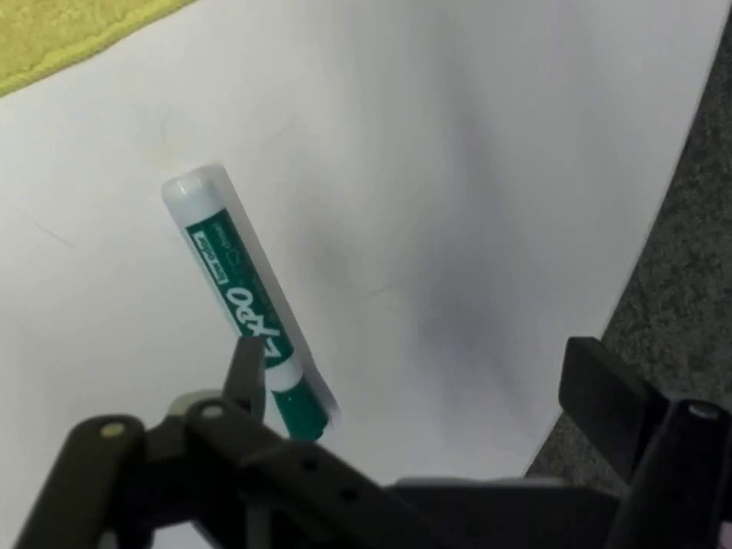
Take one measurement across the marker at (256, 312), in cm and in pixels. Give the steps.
Actual size ≈ 12.0 cm
Edges: (187, 174), (319, 436)
Apparent size = √((319 − 187)² + (436 − 174)²) = 293 px
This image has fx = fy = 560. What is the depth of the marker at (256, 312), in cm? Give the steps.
Depth = focal length × actual size / apparent size = 560 × 12.0 / 293 = 22.9 cm
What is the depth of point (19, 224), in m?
0.21
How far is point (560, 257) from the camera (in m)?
0.24
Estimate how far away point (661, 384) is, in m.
1.14
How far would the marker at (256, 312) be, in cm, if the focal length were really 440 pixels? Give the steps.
Depth = focal length × actual size / apparent size = 440 × 12.0 / 293 = 18.0 cm
